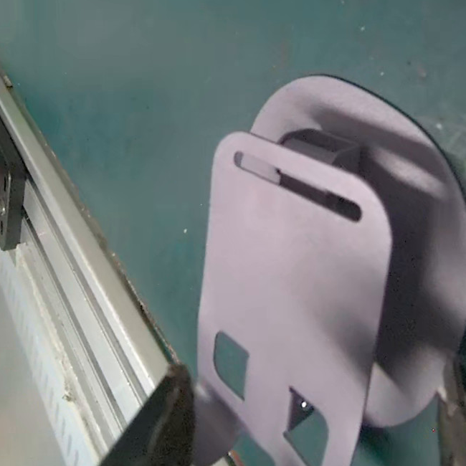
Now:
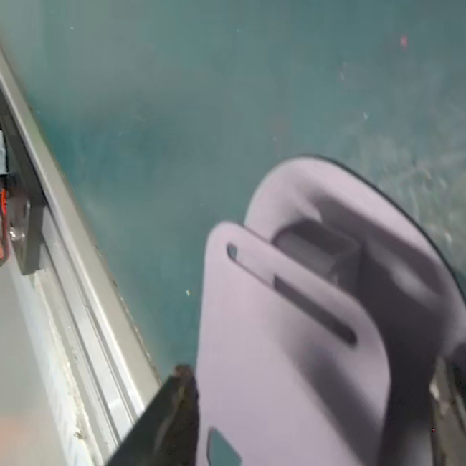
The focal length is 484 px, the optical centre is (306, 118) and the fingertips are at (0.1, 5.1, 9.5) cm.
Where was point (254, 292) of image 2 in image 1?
[260, 192]
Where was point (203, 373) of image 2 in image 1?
[209, 282]
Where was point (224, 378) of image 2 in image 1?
[229, 283]
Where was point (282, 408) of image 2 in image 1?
[287, 297]
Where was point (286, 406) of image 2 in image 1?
[290, 295]
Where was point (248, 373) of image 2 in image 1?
[257, 270]
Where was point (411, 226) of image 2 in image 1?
[407, 121]
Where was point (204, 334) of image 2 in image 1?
[210, 244]
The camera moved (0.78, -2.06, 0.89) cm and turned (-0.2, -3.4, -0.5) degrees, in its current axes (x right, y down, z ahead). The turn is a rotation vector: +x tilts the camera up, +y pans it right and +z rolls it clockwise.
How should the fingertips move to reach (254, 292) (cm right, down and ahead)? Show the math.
Same point in image 1: (260, 192)
Lens distortion: small
Corrected for the turn = (260, 192) rotated by (0.2, 3.4, 0.5) degrees = (288, 190)
Disparity in y = 190 − 292 = -102 px
Pixels from centre = 190 − 118 = 72 px
Depth = (focal length × move down − pixels from centre × move ahead) / disparity = (484 × (-2.06) − 72 × 0.89) / (-102) = (-997.04 − 64.08) / (-102) = -1061.12 / (-102) = 10.4 cm
Right of the camera ≈ -1.1 cm
Down from the camera ≈ 3.5 cm
From the fingertips = (right, down, depth) − fingertips = (-1.1, 3.5, 10.4) − (0.1, 5.1, 9.5) = (-1.2, -1.6, 0.9) cm
Would closing now pinch that exact spot? maybe
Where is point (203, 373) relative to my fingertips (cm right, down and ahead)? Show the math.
Same point in image 1: (209, 282)
Lens distortion: small
Corrected for the turn = (209, 282) rotated by (0.2, 3.4, 0.5) degrees = (237, 278)
Disparity in y = 278 − 373 = -95 px
Pixels from centre = 278 − 118 = 160 px
Depth = (focal length × move down − pixels from centre × move ahead) / disparity = (484 × (-2.06) − 160 × 0.89) / (-95) = (-997.04 − 142.4) / (-95) = -1139.44 / (-95) = 12.0 cm
Right of the camera ≈ -2.6 cm
Down from the camera ≈ 5.9 cm
From the fingertips = (right, down, depth) − fingertips = (-2.6, 5.9, 12.0) − (0.1, 5.1, 9.5) = (-2.7, 0.8, 2.5) cm
Would closing now pinch that exact spot? no
